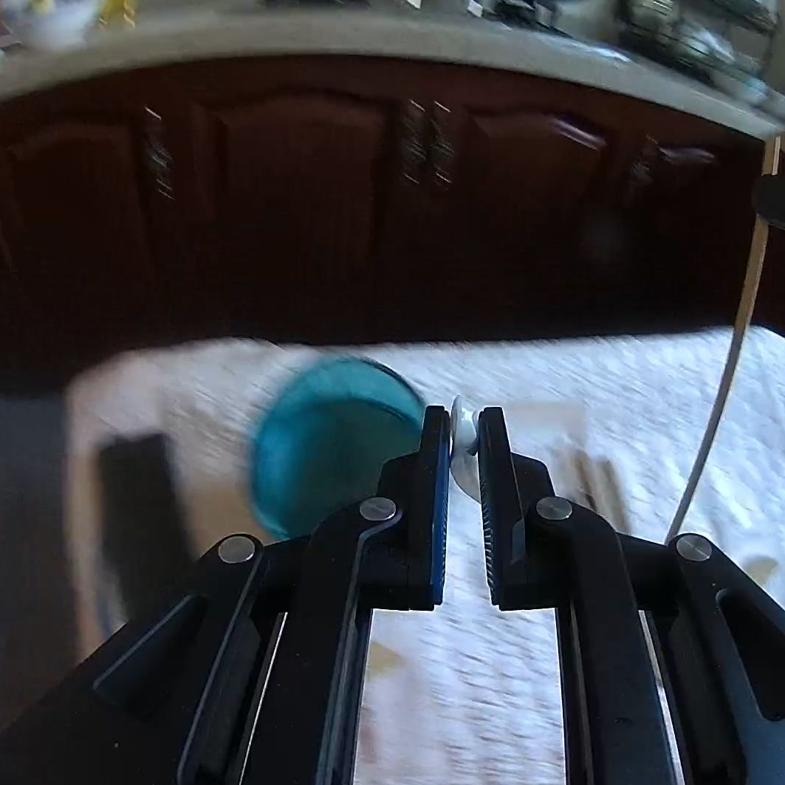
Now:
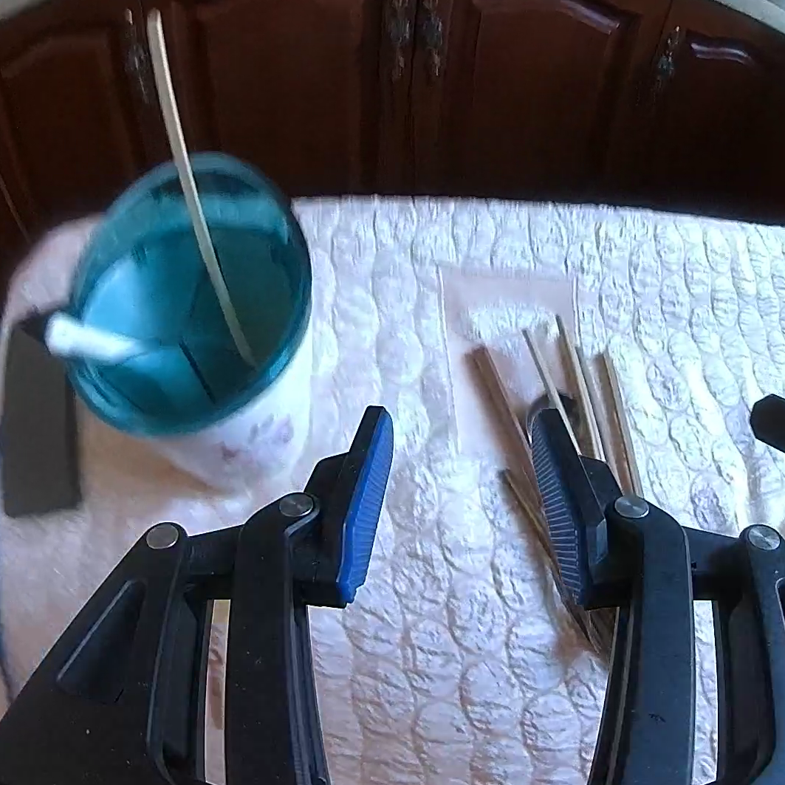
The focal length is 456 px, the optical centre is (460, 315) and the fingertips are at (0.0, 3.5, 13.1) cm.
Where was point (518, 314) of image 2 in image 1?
[540, 432]
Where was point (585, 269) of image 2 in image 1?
[590, 394]
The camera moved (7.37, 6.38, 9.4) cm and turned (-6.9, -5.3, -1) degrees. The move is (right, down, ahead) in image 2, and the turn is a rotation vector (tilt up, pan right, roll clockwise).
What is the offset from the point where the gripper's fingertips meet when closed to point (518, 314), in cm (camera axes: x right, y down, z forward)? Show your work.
Match in image 1: (540, 432)
Lens distortion: too large to triangulate
Estimated depth: about 32.0 cm
Right of the camera = (x - centre x) * depth / focal length = (518 - 460) * 32.0 / 456 = 4.1 cm
Down from the camera = (y - centre y) * depth / focal length = (314 - 315) * 32.0 / 456 = -0.1 cm
Offset = (right, down, depth) - fingertips = (4.1, -0.1, 32.0) - (0.0, 3.5, 13.1) = (4.1, -3.6, 18.9) cm
Would the fingertips close on that exact spot? no
